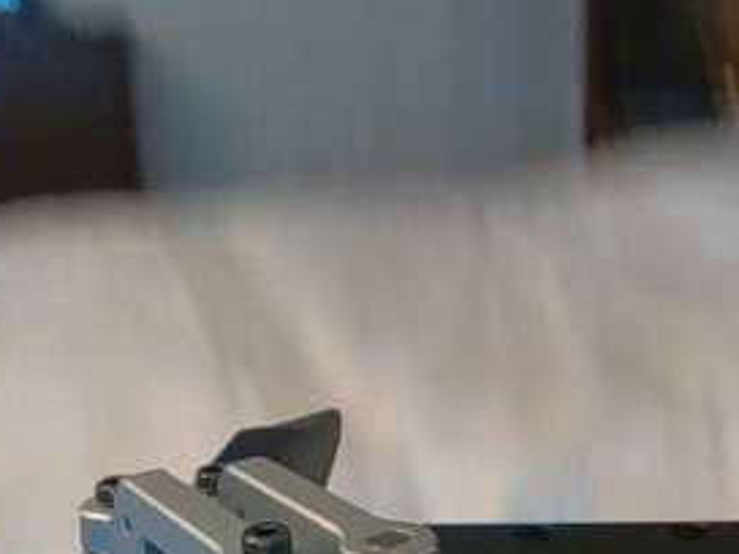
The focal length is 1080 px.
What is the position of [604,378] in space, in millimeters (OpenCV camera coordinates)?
(178, 78, 807)

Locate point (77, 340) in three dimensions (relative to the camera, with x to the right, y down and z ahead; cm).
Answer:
(-24.4, 5.2, 95.9)

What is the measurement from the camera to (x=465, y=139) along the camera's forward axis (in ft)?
12.015

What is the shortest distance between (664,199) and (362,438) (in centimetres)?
86.4

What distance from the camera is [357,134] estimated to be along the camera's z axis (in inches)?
139.85

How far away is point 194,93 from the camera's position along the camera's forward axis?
11.090 ft

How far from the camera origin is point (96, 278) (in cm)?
116.0

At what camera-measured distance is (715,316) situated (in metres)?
0.958

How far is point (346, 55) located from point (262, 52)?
0.891 feet

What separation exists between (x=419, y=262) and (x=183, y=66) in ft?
7.504

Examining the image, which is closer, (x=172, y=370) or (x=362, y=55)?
(x=172, y=370)

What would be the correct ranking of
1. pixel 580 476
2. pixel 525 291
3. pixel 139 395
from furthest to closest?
pixel 525 291 > pixel 139 395 > pixel 580 476

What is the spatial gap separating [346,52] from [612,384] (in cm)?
282.4

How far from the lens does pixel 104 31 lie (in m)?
2.856

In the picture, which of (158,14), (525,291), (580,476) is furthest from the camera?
(158,14)

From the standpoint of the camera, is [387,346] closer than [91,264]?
Yes

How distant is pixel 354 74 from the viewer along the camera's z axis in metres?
3.504

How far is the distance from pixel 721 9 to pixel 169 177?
1.780m

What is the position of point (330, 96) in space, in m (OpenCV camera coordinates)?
(-0.126, -0.590, 3.502)

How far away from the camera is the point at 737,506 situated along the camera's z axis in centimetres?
62.8

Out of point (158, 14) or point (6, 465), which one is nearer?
point (6, 465)

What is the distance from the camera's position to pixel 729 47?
7.935 feet

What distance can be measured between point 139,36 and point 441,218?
2.059 metres
